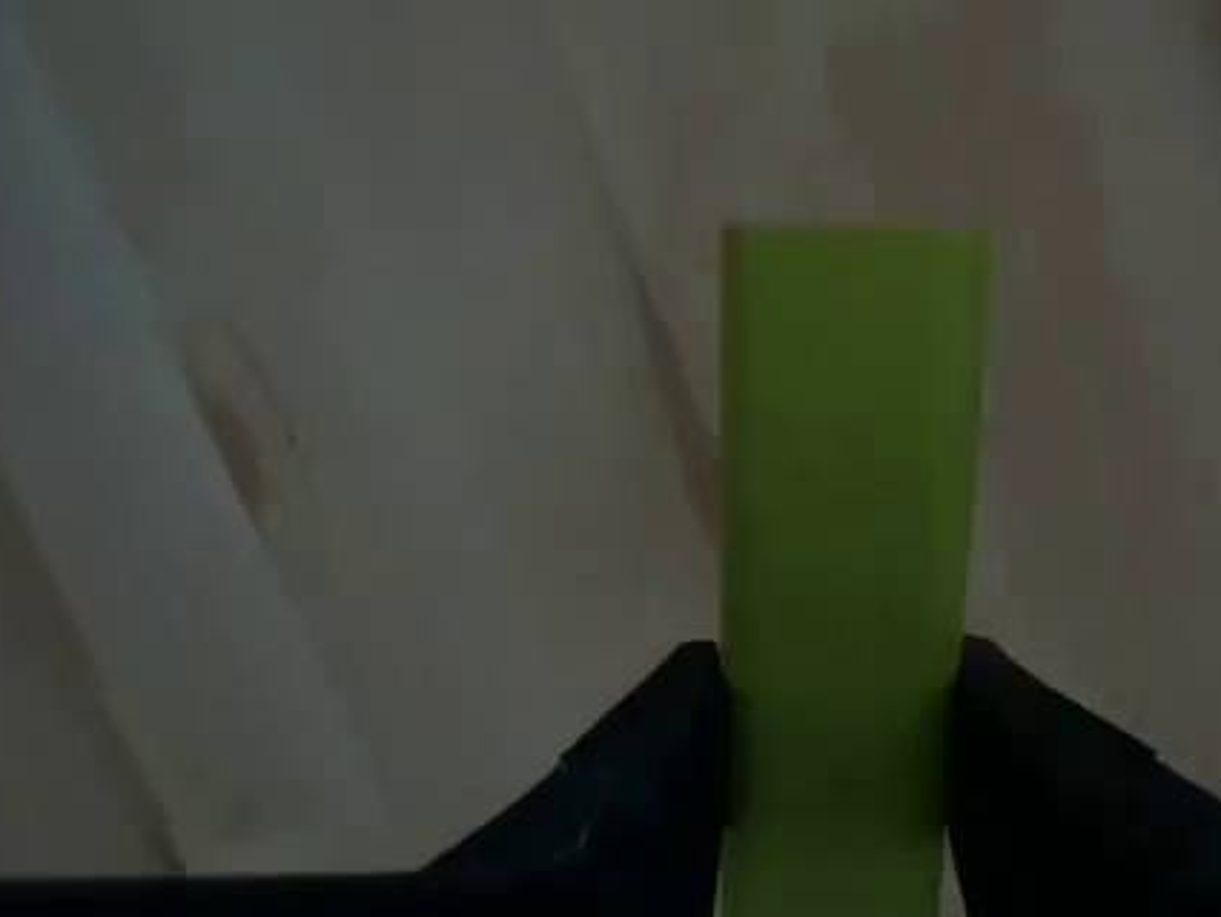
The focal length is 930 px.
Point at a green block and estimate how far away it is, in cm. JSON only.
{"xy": [855, 545], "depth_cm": 8.9}
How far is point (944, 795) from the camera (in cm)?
9.5
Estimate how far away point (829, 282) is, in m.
0.08
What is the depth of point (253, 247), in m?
0.18
